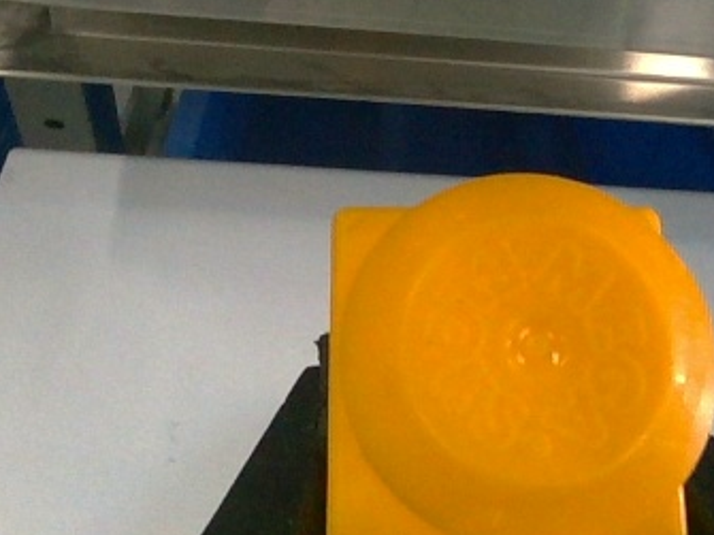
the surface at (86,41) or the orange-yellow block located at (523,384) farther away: surface at (86,41)
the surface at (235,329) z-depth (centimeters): 35.2
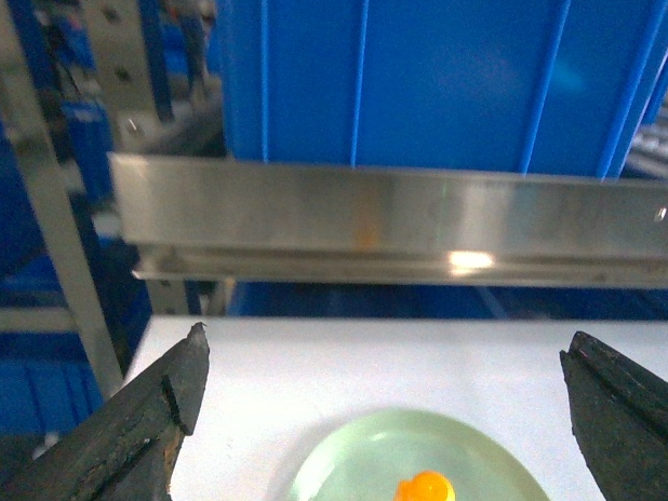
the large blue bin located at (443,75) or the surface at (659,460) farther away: large blue bin located at (443,75)
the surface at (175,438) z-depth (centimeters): 8.6
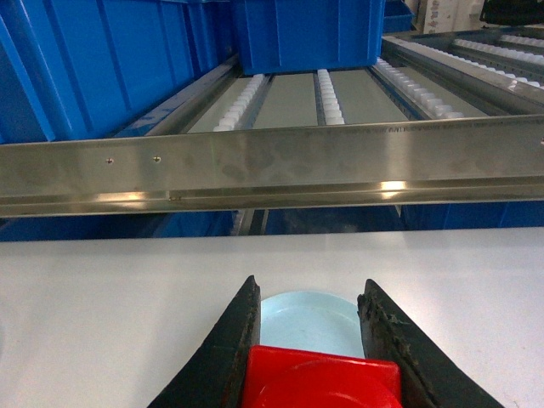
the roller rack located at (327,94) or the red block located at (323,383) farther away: roller rack
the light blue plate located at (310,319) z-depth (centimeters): 38.0
